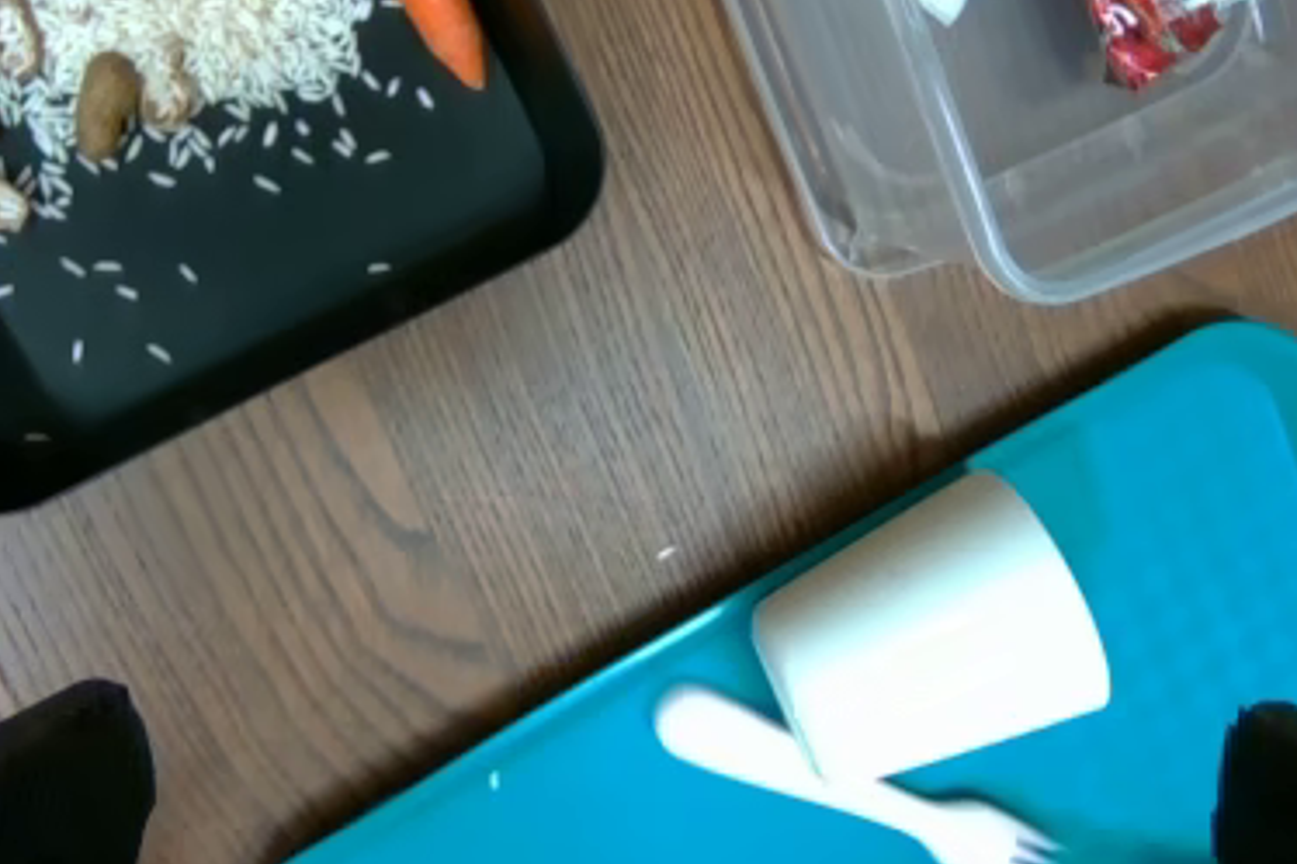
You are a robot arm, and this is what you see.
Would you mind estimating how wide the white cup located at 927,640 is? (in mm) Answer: 90
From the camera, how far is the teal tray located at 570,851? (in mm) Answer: 356
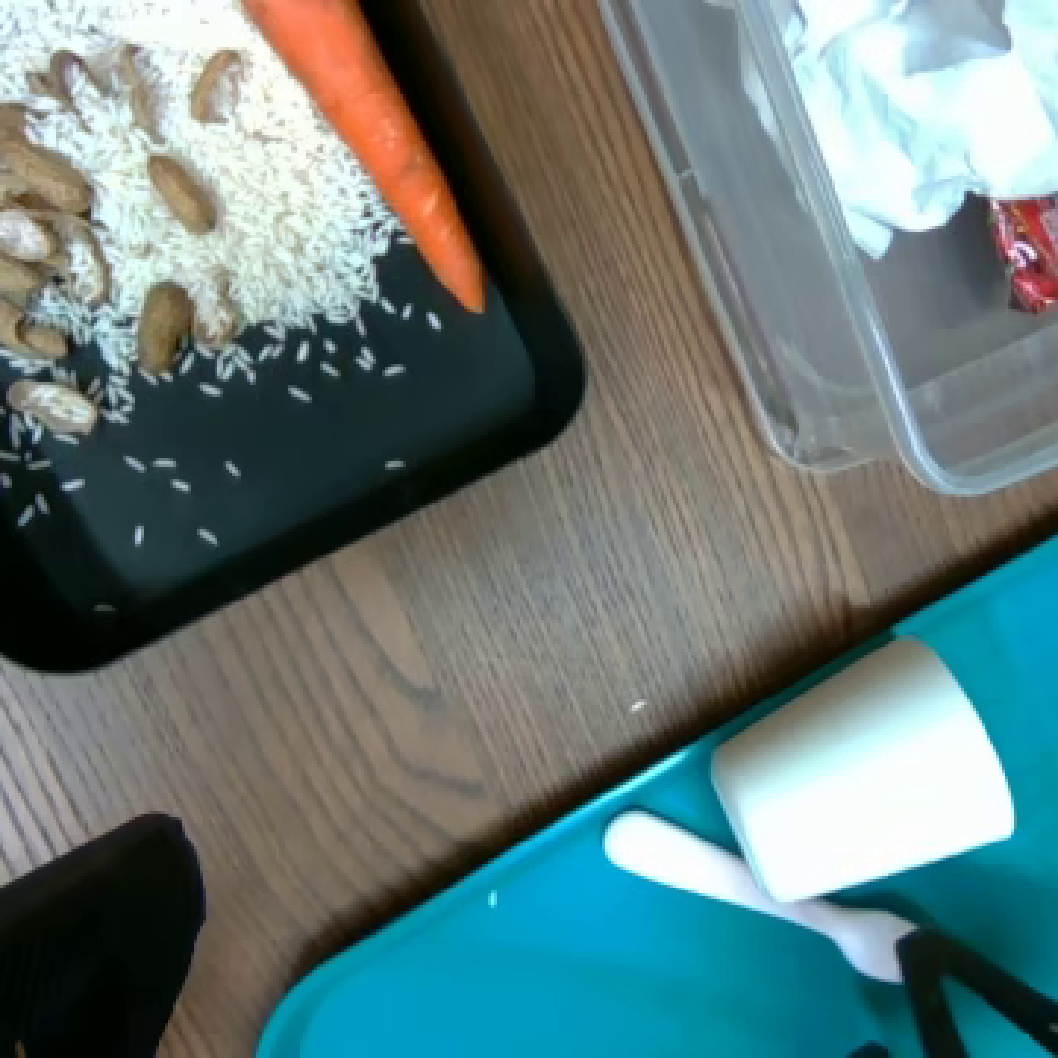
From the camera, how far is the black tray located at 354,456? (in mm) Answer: 316
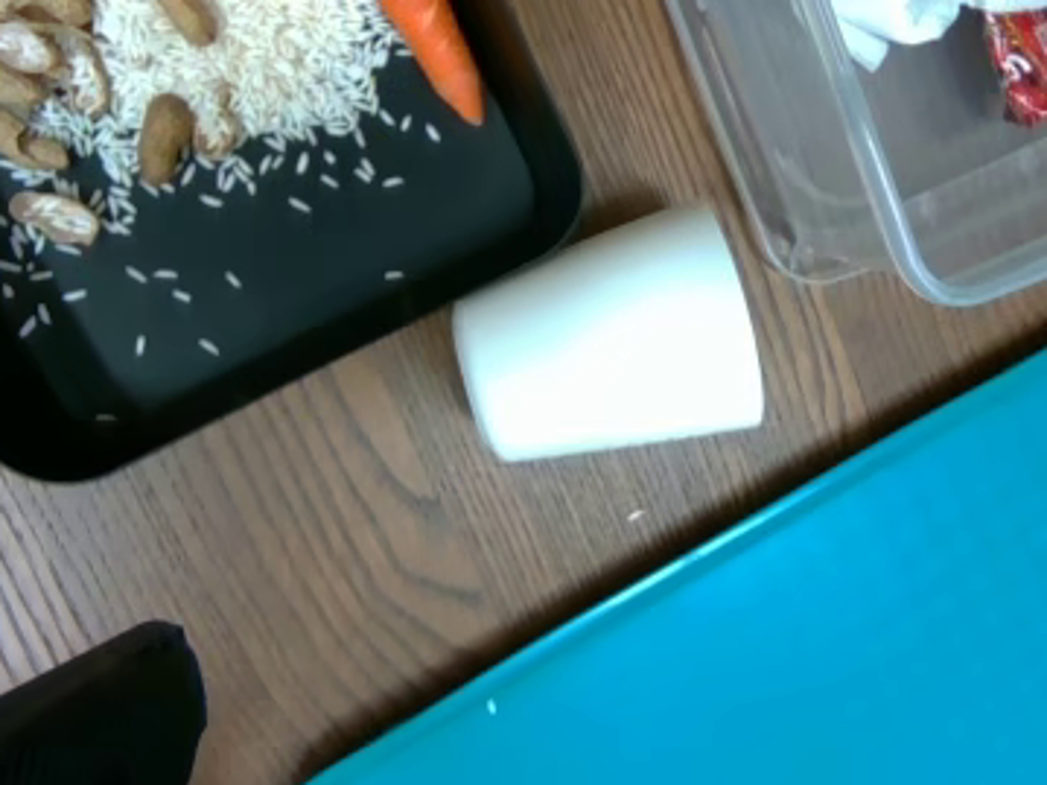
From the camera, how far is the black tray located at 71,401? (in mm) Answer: 298
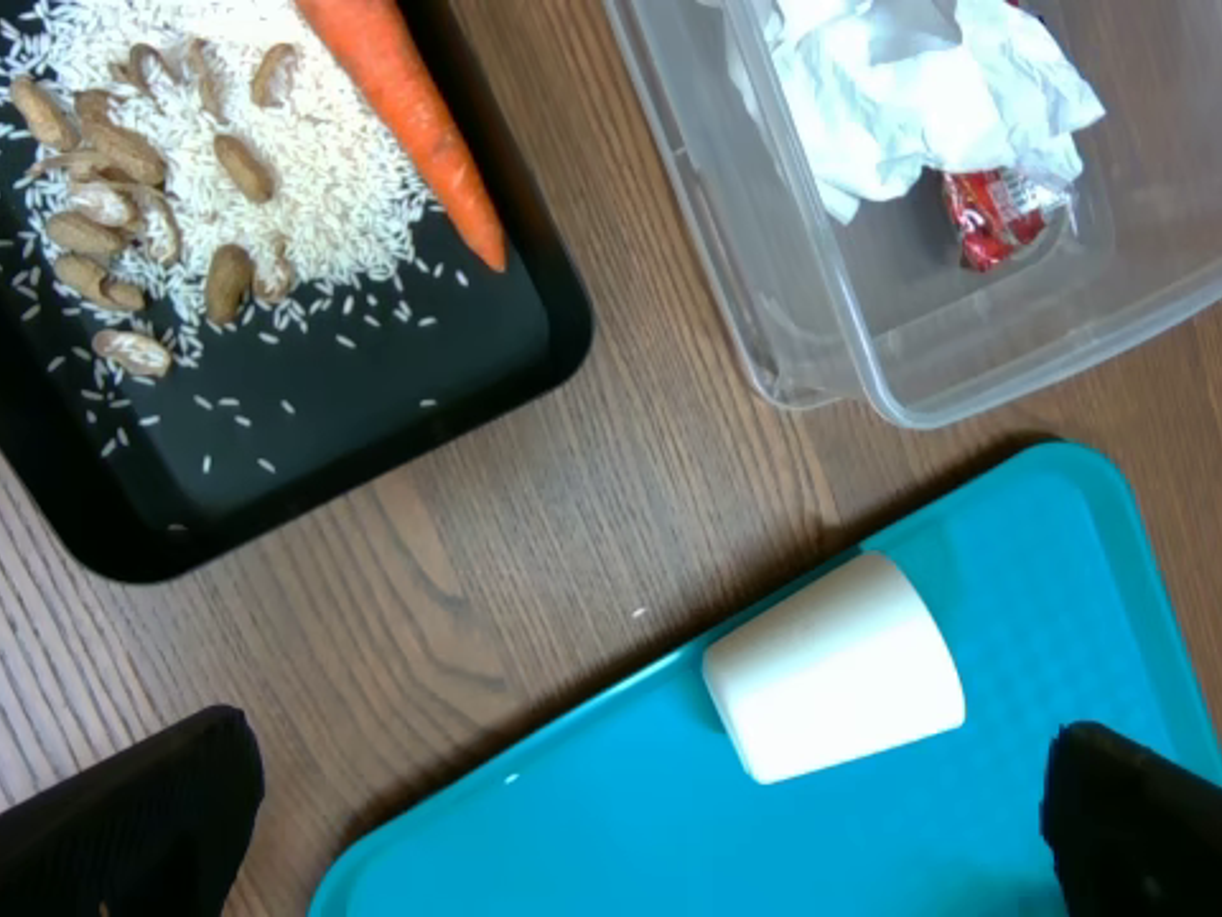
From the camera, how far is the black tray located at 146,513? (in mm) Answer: 299
